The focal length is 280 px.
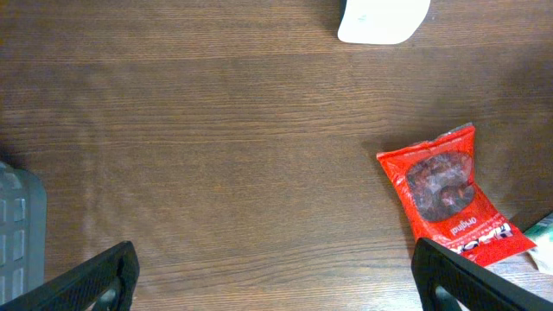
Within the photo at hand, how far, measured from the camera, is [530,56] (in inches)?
14.48

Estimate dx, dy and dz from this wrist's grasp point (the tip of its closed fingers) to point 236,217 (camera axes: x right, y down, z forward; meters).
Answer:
(-0.048, 0.039, 0.239)

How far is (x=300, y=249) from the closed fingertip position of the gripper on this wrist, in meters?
0.253

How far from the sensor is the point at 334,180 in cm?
34.3

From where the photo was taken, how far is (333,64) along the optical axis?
0.355 meters

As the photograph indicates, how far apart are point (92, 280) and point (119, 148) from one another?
0.300m

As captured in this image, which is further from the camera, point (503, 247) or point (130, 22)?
point (130, 22)

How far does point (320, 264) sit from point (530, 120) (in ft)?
1.085

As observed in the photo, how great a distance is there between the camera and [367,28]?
32.8cm

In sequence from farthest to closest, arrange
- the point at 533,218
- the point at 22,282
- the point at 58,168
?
the point at 533,218 > the point at 58,168 > the point at 22,282

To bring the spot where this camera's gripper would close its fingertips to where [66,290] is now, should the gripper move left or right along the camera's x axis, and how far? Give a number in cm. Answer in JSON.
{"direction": "left", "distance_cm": 4.8}

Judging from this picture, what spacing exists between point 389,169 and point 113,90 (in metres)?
0.344

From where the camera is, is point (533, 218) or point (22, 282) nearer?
point (22, 282)

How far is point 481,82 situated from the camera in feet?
1.187

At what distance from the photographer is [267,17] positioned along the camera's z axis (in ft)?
1.169

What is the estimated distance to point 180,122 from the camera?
341 millimetres

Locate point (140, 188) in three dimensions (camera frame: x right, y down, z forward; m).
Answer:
(-0.163, 0.039, 0.332)

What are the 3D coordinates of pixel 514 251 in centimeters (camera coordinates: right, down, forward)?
(25.5, 10.3, 29.9)

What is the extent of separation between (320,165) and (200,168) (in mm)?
145

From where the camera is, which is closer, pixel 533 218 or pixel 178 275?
pixel 178 275

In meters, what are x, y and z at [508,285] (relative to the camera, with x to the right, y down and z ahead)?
(0.056, 0.031, 0.067)

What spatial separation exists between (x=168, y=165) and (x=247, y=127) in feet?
0.346

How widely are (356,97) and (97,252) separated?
14.26 inches

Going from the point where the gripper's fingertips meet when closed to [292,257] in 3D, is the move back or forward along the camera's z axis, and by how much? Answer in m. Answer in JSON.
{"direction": "forward", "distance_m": 0.238}

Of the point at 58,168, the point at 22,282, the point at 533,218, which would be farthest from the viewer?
the point at 533,218

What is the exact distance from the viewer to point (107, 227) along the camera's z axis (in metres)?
0.326

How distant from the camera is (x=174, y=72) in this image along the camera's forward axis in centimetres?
34.5
